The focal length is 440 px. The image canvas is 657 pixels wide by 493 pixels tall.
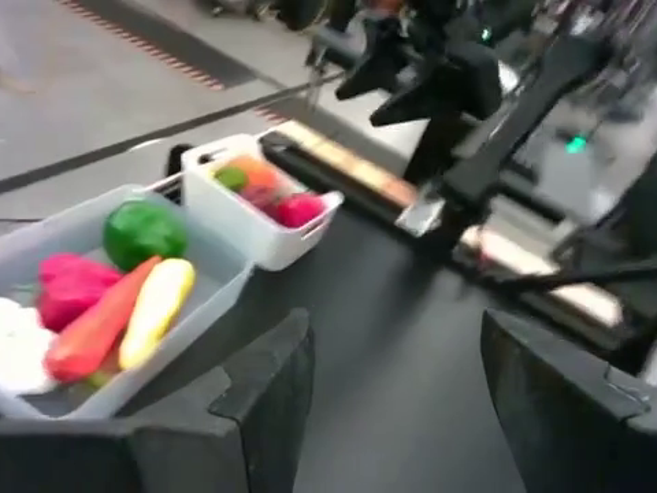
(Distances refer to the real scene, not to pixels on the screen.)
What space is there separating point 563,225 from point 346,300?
0.630 m

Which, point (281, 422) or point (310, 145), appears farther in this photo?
point (310, 145)

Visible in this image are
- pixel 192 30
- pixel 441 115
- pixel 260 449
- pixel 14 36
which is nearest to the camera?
pixel 260 449

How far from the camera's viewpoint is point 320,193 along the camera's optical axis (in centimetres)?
79.2

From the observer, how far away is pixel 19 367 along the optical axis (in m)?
0.387

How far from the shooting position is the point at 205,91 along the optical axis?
2.914 meters

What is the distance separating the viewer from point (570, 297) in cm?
76.9

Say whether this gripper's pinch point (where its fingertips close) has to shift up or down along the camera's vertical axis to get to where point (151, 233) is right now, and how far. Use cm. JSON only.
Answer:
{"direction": "up", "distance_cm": 3.4}

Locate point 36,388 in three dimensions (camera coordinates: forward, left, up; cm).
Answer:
(38.6, 24.5, -11.9)

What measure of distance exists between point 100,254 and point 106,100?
227.7 cm

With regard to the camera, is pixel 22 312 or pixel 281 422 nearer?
pixel 281 422

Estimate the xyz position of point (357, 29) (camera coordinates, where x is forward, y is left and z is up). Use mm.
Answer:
(1169, -79, 573)

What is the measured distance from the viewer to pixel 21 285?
472mm

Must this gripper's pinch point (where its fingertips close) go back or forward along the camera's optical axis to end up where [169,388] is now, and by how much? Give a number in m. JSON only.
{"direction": "forward", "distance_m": 0.335}

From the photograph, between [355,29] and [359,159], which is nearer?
[359,159]

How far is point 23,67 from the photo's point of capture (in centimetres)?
245.2

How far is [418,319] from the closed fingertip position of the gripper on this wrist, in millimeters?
533

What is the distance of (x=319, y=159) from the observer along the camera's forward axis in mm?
853

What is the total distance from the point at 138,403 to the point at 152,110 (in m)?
2.423

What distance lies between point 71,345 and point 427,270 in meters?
0.507

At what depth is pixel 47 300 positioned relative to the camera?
1.369 ft

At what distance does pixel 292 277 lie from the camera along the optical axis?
2.009 feet

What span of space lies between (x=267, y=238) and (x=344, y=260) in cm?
14.8

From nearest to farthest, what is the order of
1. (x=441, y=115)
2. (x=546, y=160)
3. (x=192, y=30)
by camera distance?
(x=441, y=115) < (x=546, y=160) < (x=192, y=30)

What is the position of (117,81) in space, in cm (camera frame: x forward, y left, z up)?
(265.7, 122.1, 95.6)

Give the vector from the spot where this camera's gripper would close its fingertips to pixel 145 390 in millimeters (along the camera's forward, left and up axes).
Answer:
(325, 192, -118)

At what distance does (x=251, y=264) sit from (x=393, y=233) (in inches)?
12.94
